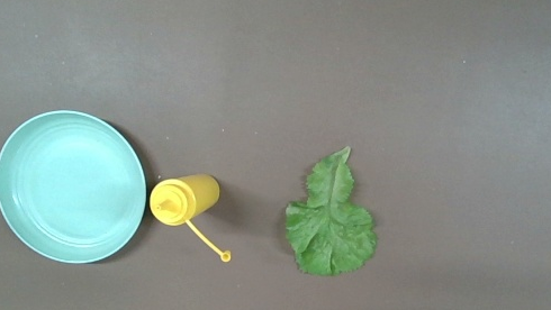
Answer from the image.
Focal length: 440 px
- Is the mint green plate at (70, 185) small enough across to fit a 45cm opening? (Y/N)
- Y.
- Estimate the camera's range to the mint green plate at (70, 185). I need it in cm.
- The mint green plate at (70, 185) sits about 57.8cm away.
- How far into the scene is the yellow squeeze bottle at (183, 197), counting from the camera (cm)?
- Somewhere near 43.2cm.
